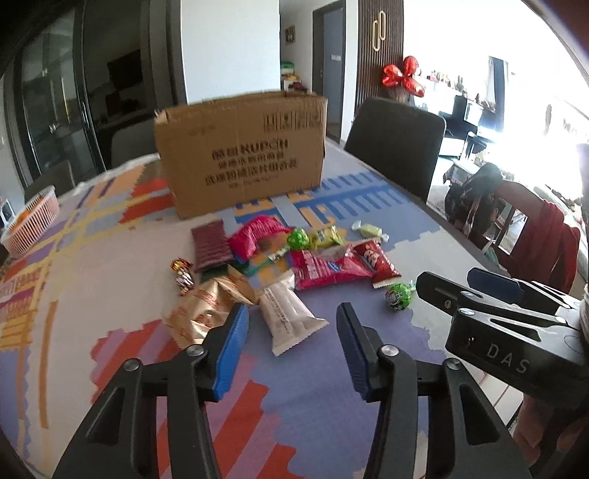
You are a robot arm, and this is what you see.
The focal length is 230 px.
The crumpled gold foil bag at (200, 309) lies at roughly 5.9 inches from the camera.
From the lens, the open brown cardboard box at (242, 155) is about 10.9 inches away.
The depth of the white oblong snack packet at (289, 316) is 6.9 inches.
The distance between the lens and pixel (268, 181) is 12.7 inches.
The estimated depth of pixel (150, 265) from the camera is 9.7 inches.
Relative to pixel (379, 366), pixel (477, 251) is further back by 7.3 inches.
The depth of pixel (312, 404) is 5.6 inches.
